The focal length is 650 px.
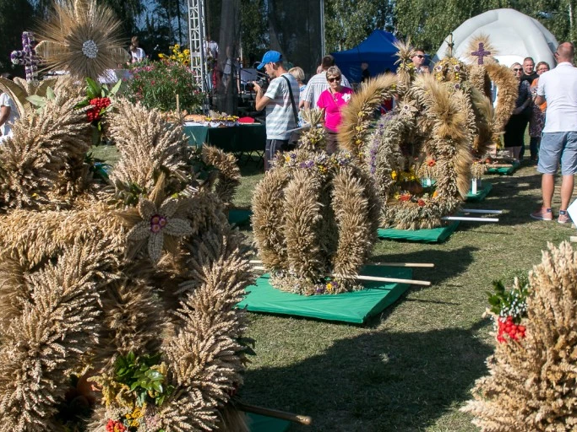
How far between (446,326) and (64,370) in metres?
2.89

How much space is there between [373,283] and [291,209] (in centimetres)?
101

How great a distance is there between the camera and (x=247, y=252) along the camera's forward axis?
3.05m

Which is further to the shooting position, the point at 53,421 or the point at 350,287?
the point at 350,287

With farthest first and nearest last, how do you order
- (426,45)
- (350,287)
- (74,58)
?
(426,45) → (350,287) → (74,58)

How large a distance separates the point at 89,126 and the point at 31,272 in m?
0.78

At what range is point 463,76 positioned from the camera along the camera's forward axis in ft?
29.5

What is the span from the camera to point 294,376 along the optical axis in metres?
4.00

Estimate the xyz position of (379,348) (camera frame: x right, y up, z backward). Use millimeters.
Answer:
(614, -895, -4365)

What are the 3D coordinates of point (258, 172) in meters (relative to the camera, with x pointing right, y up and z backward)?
(-0.54, 0.79, -11.72)

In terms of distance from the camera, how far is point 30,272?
2819 millimetres

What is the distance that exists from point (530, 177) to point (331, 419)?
837 cm

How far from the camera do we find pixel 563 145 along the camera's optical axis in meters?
7.36

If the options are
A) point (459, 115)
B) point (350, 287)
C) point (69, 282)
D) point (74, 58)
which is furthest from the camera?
point (459, 115)

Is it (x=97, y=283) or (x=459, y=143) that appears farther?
(x=459, y=143)

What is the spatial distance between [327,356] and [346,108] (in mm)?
3448

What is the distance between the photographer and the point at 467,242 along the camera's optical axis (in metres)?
7.02

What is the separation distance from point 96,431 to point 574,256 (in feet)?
6.87

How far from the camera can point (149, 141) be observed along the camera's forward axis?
114 inches

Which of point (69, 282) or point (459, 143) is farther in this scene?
point (459, 143)

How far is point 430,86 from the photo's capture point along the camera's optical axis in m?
7.32

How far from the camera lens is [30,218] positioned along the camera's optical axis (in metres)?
2.84

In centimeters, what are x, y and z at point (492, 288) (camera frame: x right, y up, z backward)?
(169, -61, -540)
